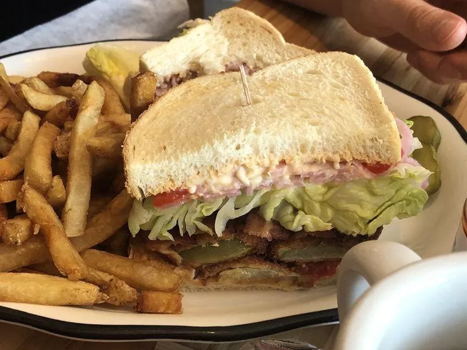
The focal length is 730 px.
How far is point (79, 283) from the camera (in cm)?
29.6
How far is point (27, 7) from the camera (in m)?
0.47
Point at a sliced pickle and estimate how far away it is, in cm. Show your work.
Pixel: (257, 277)
Opposite edges: (219, 275), (299, 276)
Apparent size = √((299 − 219)² + (276 − 275)²) = 80 px
Real size ≈ 3.6 cm
Depth = focal length × real size ÷ apparent size = 730 × 3.6 ÷ 80 = 32.9 cm
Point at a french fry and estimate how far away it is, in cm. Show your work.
Pixel: (81, 161)
Opposite edges: (72, 235), (93, 81)
Apparent size = √((93 − 72)² + (235 − 81)²) = 155 px
Real size ≈ 6.8 cm
Depth = focal length × real size ÷ apparent size = 730 × 6.8 ÷ 155 = 32.0 cm
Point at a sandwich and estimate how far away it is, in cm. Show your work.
Pixel: (270, 173)
Opposite edges: (135, 201), (417, 143)
Apparent size = √((417 − 135)² + (201 − 143)²) = 288 px
Real size ≈ 12.6 cm
Depth = focal length × real size ÷ apparent size = 730 × 12.6 ÷ 288 = 31.9 cm
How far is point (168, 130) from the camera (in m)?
0.32
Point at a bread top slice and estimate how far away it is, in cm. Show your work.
Pixel: (263, 126)
Opposite edges: (123, 150), (382, 101)
Apparent size = √((382 − 123)² + (150 − 101)²) = 264 px
Real size ≈ 11.4 cm
Depth = focal length × real size ÷ apparent size = 730 × 11.4 ÷ 264 = 31.5 cm
